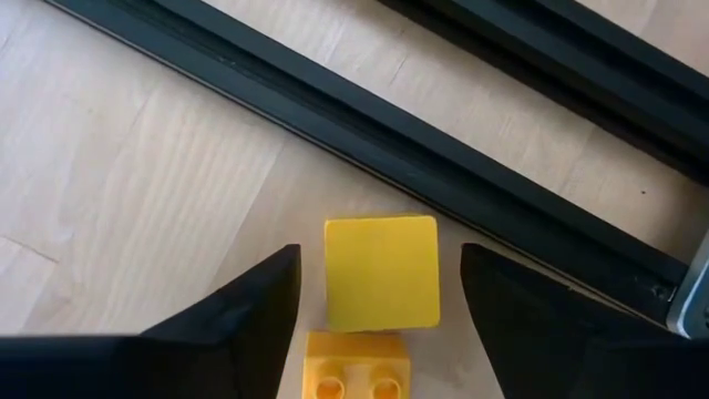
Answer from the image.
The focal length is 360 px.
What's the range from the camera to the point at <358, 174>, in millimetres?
127 millimetres

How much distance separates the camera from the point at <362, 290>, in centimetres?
9.1 centimetres

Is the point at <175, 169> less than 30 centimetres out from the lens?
yes

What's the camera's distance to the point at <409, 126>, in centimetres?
10.7 centimetres

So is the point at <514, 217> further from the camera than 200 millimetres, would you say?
no

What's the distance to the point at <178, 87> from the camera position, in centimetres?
12.2 centimetres

